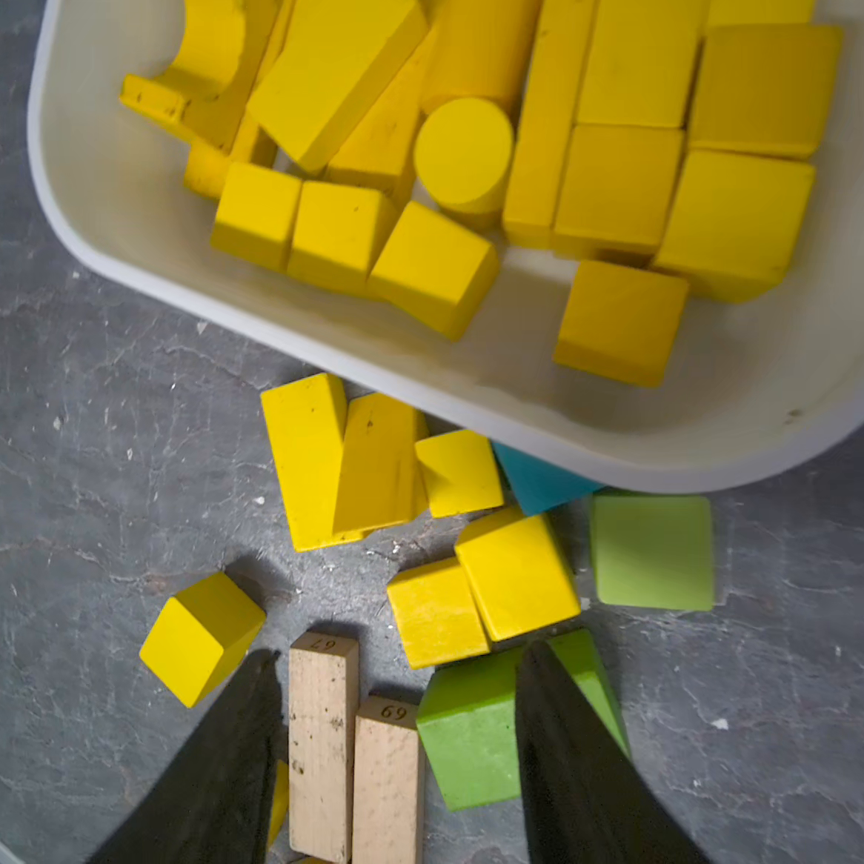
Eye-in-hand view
Which horizontal direction in the frame should the gripper slide to get away from the white bin seen at [785, 368]?
[1] right
[2] left
2

Which is it in the photo: is the white bin seen at [785, 368] to the left or to the right of the yellow bar block seen at [652, 10]?
[1] left
[2] right
2

Is it true that advancing the gripper 0.04 metres would make its fingertips undershoot the white bin seen at [785, 368]?
[1] No
[2] Yes
2

vertically in the picture, does the yellow bar block seen at [652, 10] go down or up to reach the white bin seen at [785, 368]?
[1] up
[2] down
2

